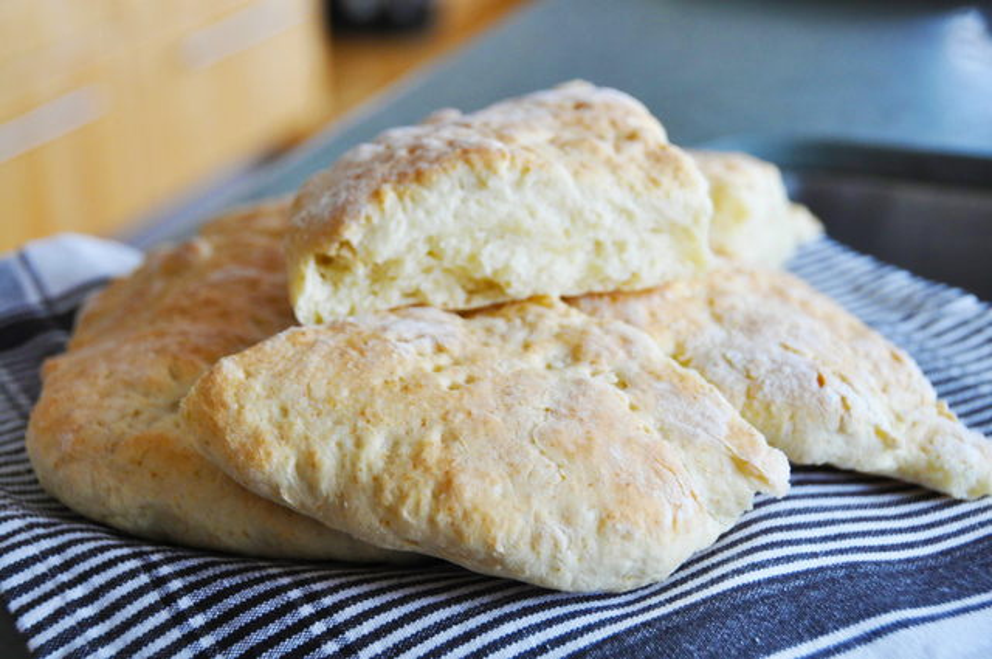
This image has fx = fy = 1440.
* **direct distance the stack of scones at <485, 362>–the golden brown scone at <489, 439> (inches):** 1
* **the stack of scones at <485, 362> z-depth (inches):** 12
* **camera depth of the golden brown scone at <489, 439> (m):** 0.29
